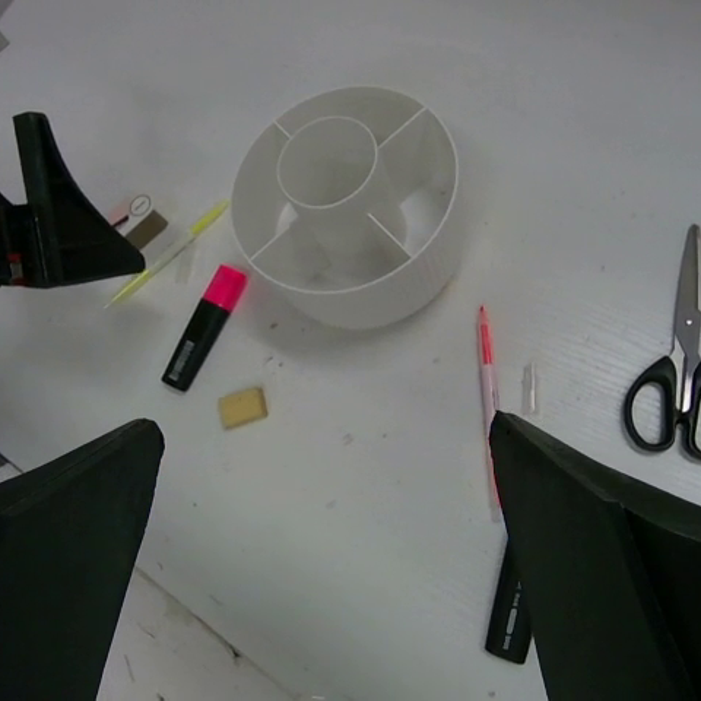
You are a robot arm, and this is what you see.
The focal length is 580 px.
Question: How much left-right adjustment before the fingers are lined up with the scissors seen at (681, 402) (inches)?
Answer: right 8.3 in

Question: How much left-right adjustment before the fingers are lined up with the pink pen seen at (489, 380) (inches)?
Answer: right 4.1 in

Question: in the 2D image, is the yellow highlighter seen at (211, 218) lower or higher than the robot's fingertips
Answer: higher

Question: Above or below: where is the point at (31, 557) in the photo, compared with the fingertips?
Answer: below

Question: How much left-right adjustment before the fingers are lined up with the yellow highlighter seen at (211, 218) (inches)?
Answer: left 4.2 in

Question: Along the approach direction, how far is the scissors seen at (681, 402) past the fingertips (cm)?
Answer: 12.0 cm

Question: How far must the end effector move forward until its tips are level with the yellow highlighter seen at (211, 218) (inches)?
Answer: 12.9 in

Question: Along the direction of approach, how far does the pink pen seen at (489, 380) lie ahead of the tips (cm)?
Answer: 15.4 cm

